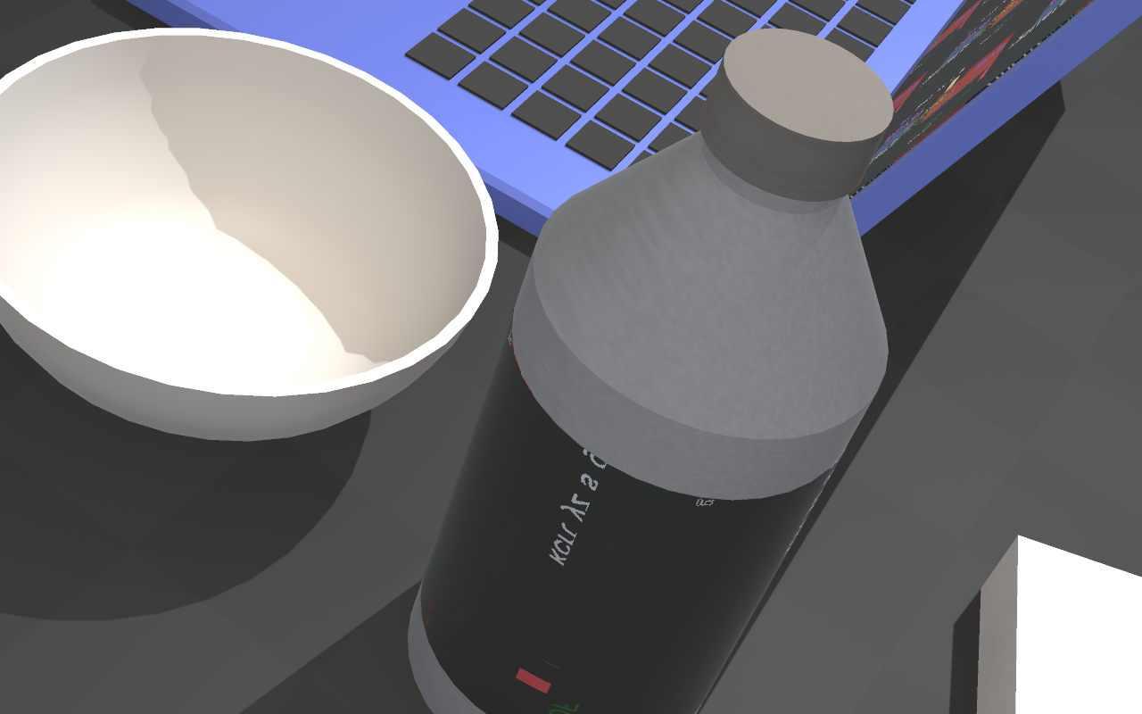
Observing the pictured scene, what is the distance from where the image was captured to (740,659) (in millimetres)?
423

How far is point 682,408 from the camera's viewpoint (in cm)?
30.5

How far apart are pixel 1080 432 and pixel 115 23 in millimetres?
309

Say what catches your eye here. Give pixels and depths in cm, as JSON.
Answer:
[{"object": "bowl", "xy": [231, 231], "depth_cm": 47.2}]

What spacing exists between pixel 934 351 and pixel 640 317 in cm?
23.8

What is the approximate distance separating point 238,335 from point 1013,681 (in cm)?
20.7

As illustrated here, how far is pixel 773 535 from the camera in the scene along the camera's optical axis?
0.335m

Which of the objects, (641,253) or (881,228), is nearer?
(641,253)

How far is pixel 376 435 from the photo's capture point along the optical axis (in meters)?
0.442

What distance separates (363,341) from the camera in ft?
1.482

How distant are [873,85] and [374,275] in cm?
19.4

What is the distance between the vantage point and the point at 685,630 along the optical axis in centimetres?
34.8

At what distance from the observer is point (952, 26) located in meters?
0.600

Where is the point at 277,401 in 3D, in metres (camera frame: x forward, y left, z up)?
(0.380, 0.063, -0.009)

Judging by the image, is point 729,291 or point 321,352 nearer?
point 729,291

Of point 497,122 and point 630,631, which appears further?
point 497,122

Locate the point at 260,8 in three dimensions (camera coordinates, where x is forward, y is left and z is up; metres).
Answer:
(0.532, 0.093, 0.105)

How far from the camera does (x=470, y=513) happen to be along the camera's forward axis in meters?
0.356
